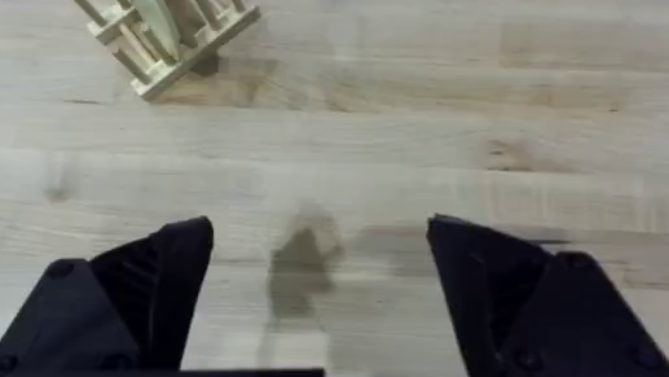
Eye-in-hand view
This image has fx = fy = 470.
camera-to-rack @ (157,16) distance (cm): 33.1
camera-to-point (247,303) distance (cm): 38.4
camera-to-point (7,20) distance (cm): 42.4
camera-to-point (405,279) distance (cm): 38.8
camera-to-point (133,214) distance (cm): 39.6
camera-to-point (616,100) distance (cm): 41.4
point (624,183) depth value (cm): 40.2
point (435,141) distance from viewpoint (cm): 40.7
